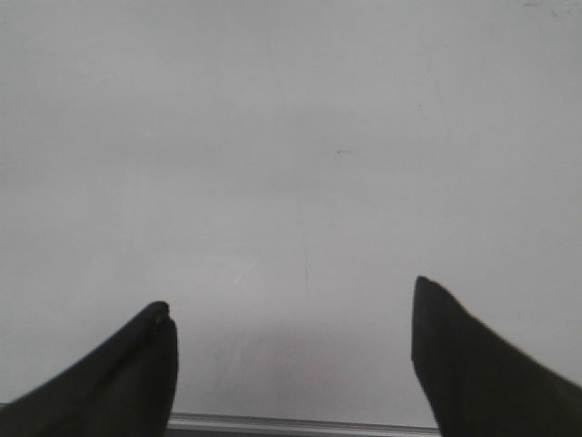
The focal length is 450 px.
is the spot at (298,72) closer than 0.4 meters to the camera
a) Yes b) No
a
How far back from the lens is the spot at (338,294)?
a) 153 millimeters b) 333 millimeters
b
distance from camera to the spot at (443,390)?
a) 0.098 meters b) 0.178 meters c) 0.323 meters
a
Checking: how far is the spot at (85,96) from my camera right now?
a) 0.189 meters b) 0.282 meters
b
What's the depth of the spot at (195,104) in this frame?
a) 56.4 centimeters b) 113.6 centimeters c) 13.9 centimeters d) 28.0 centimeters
d
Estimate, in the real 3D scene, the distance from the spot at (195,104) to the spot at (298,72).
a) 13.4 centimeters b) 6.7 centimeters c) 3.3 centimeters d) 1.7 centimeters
b
